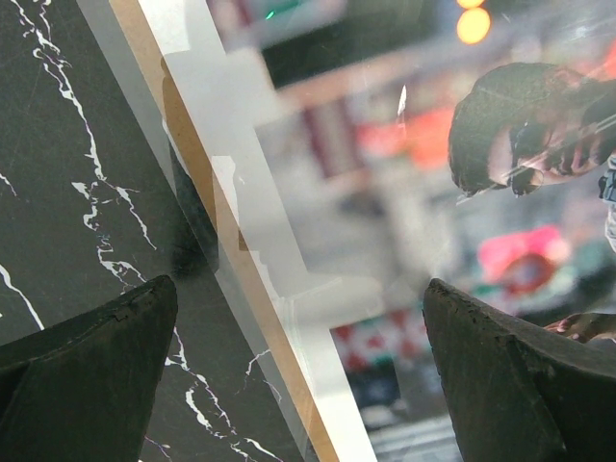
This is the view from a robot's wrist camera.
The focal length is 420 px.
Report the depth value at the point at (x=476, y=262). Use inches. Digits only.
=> 5.7
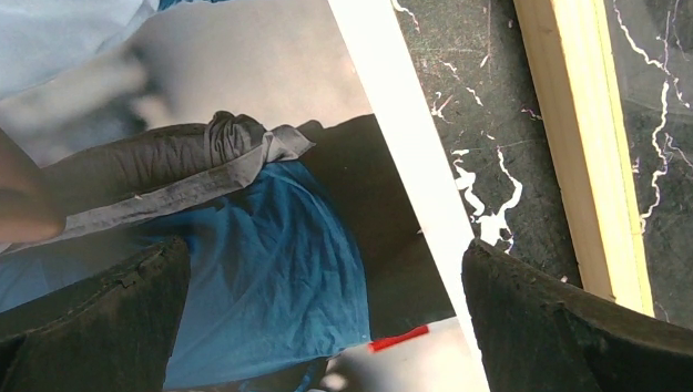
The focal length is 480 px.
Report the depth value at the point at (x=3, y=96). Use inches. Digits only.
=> 4.8
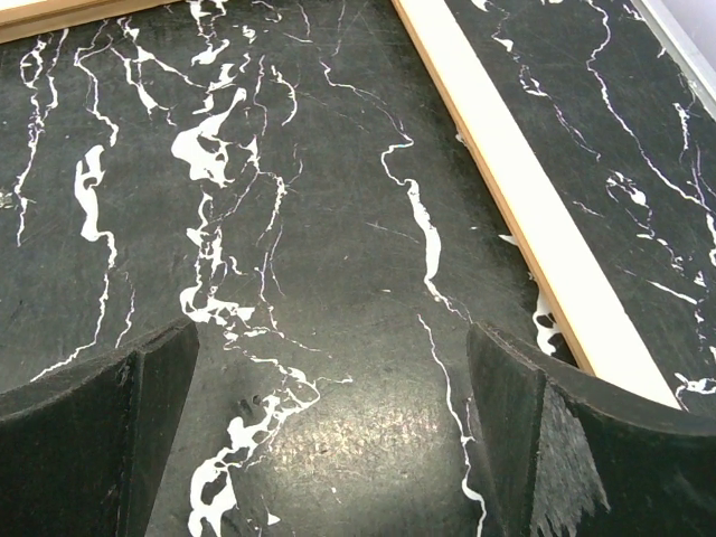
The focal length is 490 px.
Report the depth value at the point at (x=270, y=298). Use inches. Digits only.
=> 7.6
